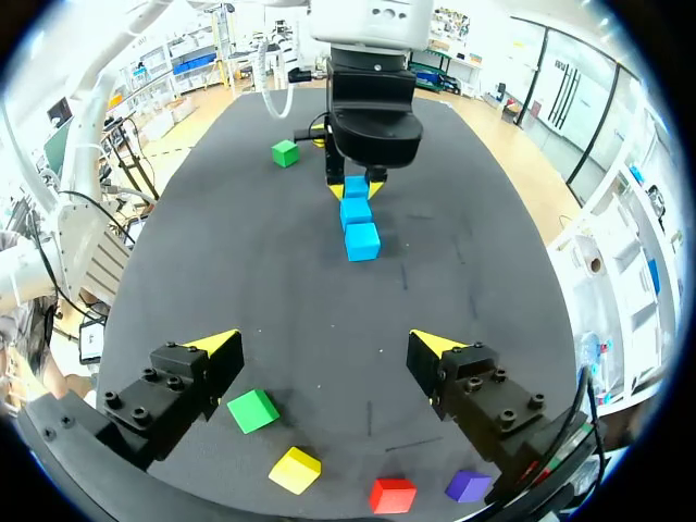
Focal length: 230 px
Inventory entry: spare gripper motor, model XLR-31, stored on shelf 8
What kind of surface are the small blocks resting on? They are on a dark grey tabletop.
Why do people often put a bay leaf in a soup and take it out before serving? It adds flavour while cooking but stays too tough to eat pleasantly.
Which is the more faraway one, the green cube seen at x=252, y=409 or pixel x=187, y=211? pixel x=187, y=211
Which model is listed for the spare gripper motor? The model listed is XLR-31.
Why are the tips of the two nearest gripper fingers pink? They aren't pink; they're yellow.
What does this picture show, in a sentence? A wide-angle view from a robot's gripper shows colourful blocks on a table, with another robot arm reaching toward the blue ones in a bright lab-like room.
